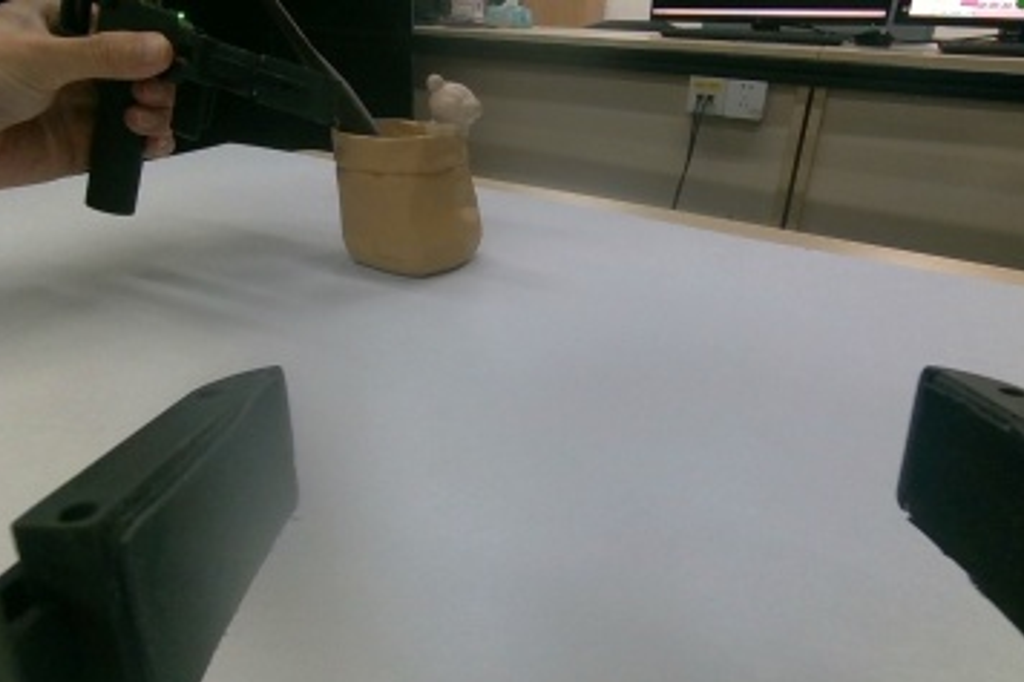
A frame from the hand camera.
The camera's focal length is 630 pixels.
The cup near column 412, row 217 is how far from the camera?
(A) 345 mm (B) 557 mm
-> A
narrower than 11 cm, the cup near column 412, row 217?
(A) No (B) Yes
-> B
